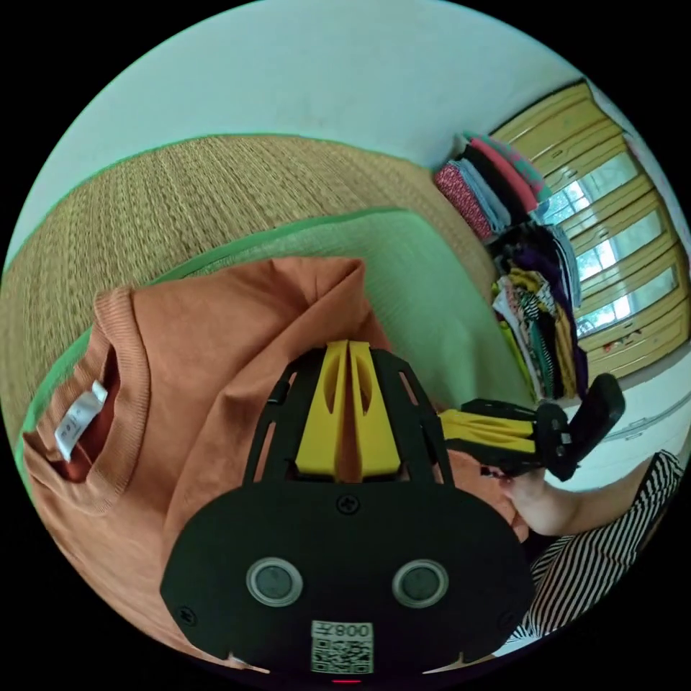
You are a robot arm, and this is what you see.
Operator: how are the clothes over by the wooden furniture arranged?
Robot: folded and stacked in piles
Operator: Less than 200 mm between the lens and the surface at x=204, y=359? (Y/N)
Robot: Y.
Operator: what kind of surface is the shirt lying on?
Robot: a woven straw mat with green edging
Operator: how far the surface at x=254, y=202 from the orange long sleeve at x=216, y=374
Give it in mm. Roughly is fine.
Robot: 187 mm.
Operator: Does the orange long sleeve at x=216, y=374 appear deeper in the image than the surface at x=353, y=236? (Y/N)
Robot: N.
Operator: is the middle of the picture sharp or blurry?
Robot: sharp
